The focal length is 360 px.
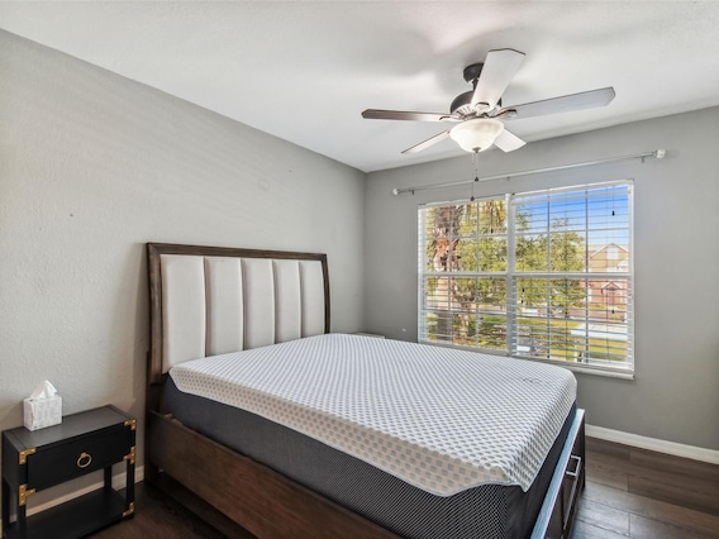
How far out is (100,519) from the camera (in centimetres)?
190

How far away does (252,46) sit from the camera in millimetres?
1899

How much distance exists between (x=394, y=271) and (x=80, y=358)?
111 inches

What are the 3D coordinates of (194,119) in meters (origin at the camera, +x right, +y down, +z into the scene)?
(-1.18, -1.07, 2.62)

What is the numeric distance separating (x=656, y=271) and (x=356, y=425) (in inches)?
104

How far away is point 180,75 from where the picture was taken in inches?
87.0

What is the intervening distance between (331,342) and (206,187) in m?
1.51

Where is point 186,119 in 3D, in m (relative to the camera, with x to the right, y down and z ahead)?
(-1.21, -1.06, 2.57)

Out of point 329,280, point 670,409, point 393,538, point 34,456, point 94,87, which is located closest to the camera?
point 393,538

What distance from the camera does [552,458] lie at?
1.60m

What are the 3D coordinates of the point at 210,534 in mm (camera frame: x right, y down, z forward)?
(-750, 1340, 1846)

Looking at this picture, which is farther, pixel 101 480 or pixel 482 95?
pixel 101 480

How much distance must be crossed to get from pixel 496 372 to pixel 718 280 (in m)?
1.83

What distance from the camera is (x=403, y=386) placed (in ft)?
5.98

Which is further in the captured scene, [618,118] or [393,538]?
[618,118]

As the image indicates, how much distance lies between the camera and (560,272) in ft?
10.1

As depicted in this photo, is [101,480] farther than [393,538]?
Yes

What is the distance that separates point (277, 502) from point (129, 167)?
6.88 ft

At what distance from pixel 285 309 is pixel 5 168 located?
1.87m

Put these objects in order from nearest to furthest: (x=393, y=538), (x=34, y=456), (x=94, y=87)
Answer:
(x=393, y=538)
(x=34, y=456)
(x=94, y=87)

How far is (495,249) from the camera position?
135 inches

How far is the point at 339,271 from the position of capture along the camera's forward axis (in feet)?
12.9

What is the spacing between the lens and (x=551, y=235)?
3124 millimetres
